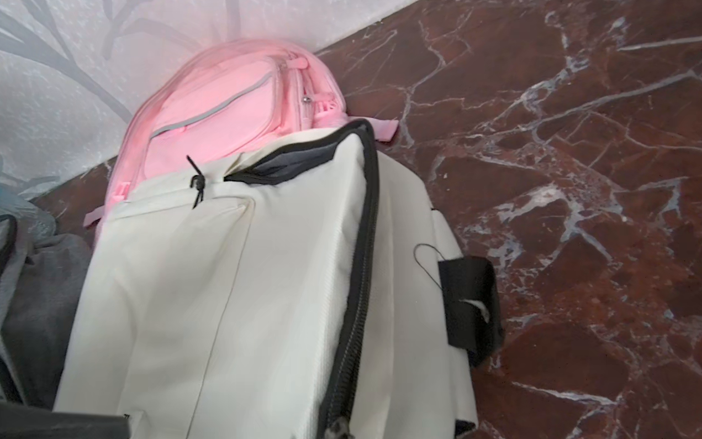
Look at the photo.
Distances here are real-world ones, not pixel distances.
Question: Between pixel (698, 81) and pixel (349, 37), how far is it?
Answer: About 0.379 meters apart.

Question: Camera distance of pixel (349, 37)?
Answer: Approximately 0.553 meters.

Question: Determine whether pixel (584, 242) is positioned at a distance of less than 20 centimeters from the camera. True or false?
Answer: false

